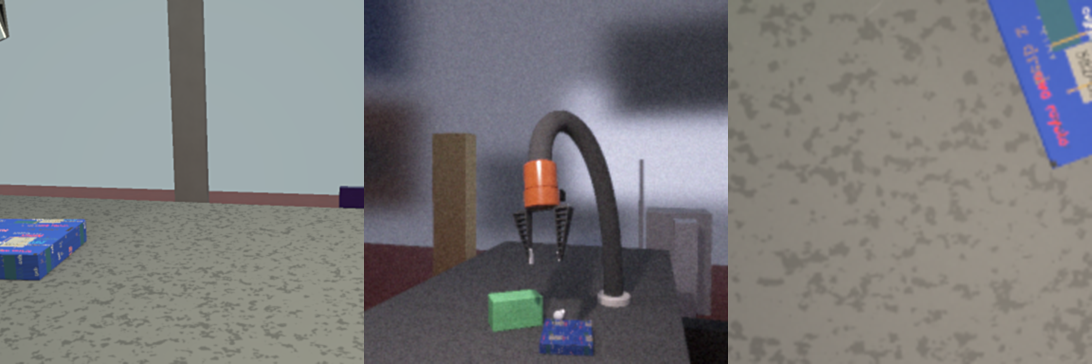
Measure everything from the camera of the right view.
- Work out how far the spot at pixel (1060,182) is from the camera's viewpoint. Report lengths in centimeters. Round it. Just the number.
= 34
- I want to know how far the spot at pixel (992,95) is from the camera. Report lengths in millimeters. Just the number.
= 319
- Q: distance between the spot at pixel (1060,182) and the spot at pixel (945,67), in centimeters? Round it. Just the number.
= 6
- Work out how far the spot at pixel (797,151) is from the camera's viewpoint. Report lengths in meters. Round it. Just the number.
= 0.33
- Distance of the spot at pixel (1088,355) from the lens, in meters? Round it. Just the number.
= 0.38
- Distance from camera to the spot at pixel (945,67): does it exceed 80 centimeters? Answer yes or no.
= No
